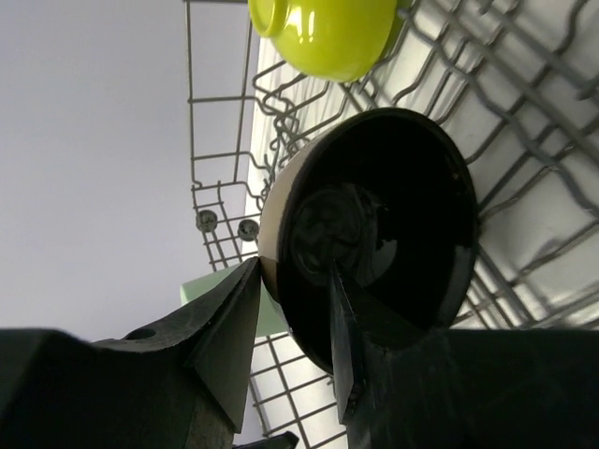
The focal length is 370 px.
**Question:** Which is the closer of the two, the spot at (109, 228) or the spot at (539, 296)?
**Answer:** The spot at (539, 296).

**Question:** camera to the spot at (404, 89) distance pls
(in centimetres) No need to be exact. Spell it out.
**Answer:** Twenty-one centimetres.

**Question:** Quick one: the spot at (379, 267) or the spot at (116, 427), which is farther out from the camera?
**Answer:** The spot at (379, 267).

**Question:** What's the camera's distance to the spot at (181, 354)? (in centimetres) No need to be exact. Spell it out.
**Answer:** Six centimetres.

